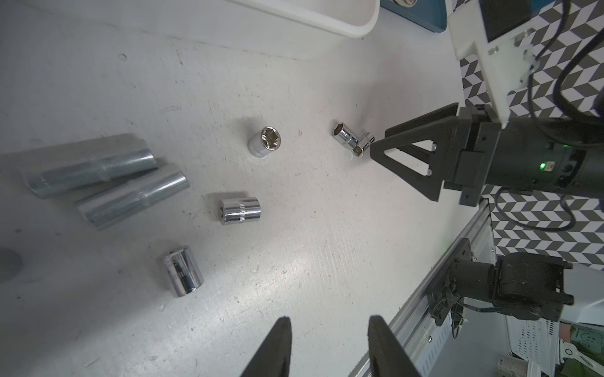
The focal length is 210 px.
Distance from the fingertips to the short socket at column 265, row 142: 113 mm.
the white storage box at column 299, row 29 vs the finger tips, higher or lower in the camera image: Higher.
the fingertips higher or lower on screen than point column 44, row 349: Higher.
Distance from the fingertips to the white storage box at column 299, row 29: 164 mm.
